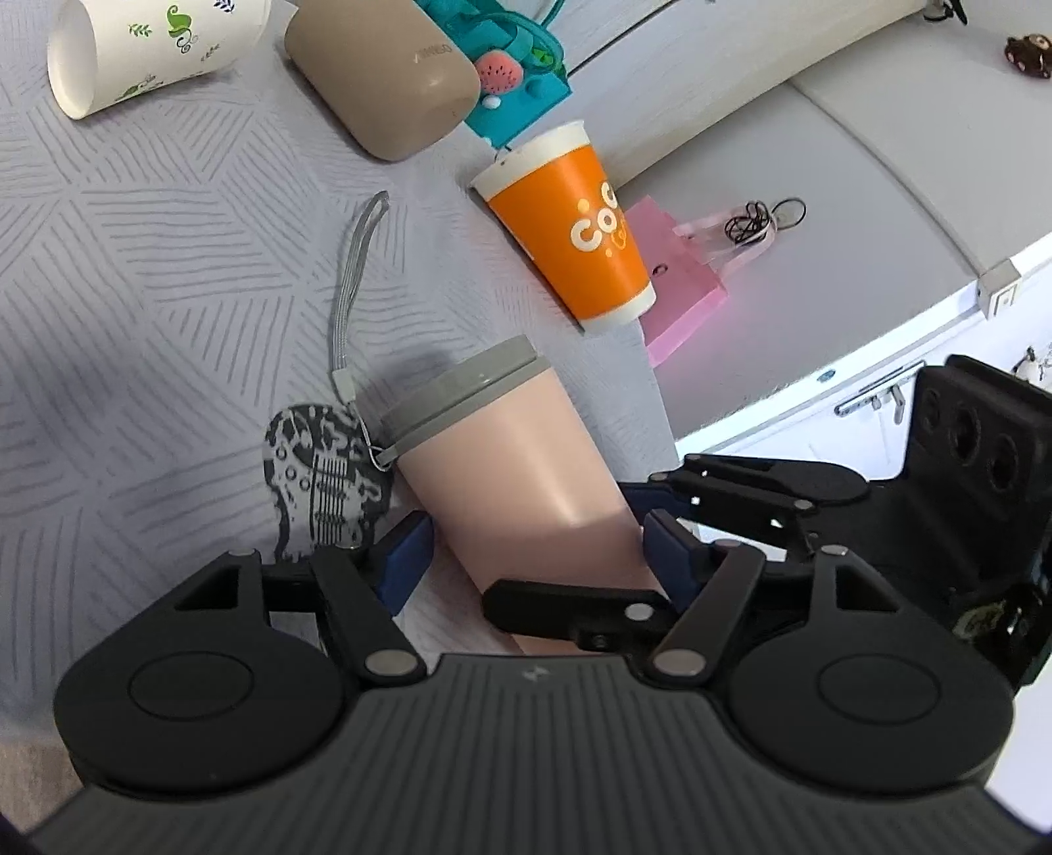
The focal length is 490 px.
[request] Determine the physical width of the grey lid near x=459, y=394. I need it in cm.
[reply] Close to 1.4 centimeters.
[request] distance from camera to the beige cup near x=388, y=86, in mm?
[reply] Roughly 196 millimeters from the viewpoint.
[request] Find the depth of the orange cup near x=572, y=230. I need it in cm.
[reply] 29.8 centimeters.
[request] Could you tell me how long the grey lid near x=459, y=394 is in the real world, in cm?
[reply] I'd say 5.6 centimeters.
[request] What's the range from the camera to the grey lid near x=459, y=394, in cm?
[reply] Looks like 14.0 centimeters.
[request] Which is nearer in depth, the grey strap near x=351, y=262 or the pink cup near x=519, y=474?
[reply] That's the pink cup.
